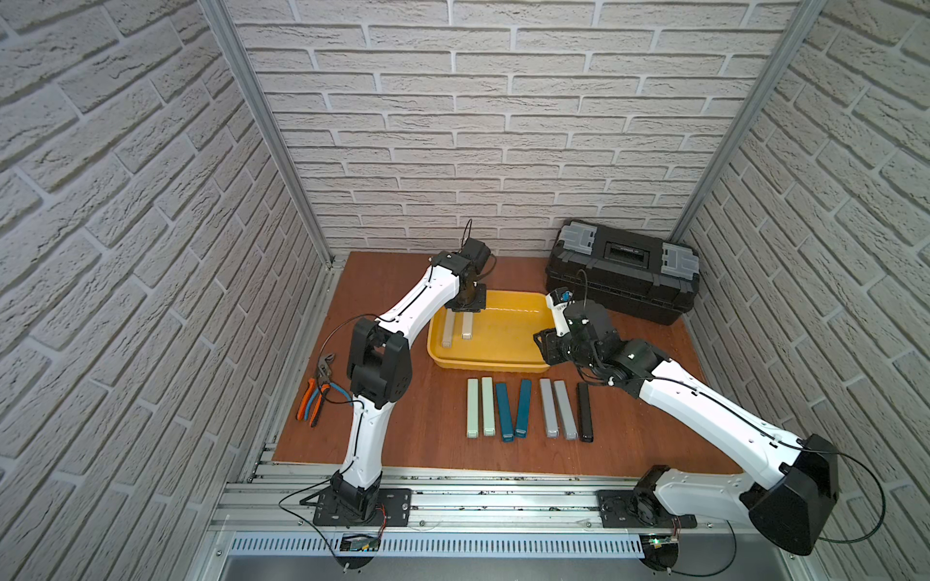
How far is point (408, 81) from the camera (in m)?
0.83
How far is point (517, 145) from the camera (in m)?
0.96
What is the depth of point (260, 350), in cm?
88.8
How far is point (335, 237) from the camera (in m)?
1.21
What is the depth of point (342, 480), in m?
0.65
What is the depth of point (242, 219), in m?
0.81
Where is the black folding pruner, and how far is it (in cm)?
(583, 389), 90.1 cm
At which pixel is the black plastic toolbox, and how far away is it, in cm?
(624, 272), 97.6 cm
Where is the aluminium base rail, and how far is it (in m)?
(279, 510), 0.675 m
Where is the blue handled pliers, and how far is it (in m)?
(323, 369), 0.946 m
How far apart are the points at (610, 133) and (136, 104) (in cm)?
97.1
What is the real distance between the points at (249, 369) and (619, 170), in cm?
111.5
